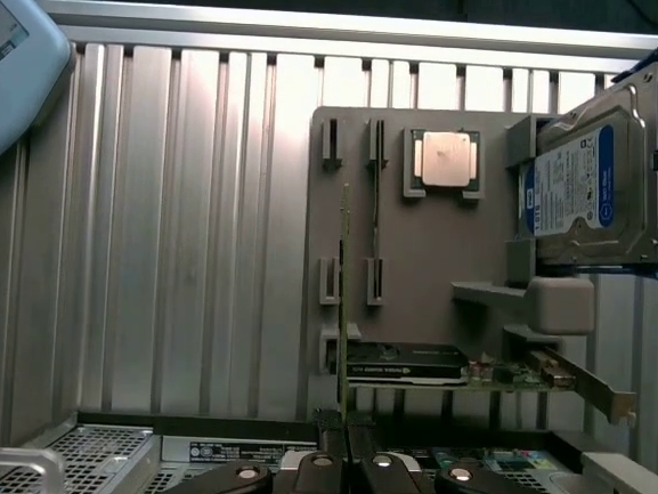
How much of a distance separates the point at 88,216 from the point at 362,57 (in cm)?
26.1

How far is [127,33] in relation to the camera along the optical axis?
1.214ft

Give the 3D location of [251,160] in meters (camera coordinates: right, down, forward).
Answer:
(-0.064, -0.071, 0.370)

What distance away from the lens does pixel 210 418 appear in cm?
34.5

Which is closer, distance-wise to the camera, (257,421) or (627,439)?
(257,421)

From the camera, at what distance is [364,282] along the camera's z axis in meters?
0.359

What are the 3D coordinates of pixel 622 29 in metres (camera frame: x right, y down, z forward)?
(0.843, -0.627, 1.308)

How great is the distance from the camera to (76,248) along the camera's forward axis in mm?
360

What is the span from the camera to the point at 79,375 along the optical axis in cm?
35.4

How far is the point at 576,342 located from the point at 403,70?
27.0 centimetres

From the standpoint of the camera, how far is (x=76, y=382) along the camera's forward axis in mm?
353

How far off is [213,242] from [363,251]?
0.399 ft

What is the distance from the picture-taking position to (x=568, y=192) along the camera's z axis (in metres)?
0.293

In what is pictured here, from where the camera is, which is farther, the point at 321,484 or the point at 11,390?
the point at 11,390

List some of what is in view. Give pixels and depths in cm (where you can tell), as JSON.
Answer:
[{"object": "hard drive", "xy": [590, 187], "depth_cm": 27.2}, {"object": "grey parts holder", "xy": [413, 264], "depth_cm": 36.3}, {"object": "processor chip", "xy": [447, 161], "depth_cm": 35.4}, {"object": "computer case", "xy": [95, 445], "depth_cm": 31.2}, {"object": "ram", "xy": [344, 308]}, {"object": "expansion card", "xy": [407, 366], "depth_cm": 28.7}]

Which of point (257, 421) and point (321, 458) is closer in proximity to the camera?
point (321, 458)

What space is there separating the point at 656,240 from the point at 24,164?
0.439 m

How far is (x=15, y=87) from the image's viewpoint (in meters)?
0.325
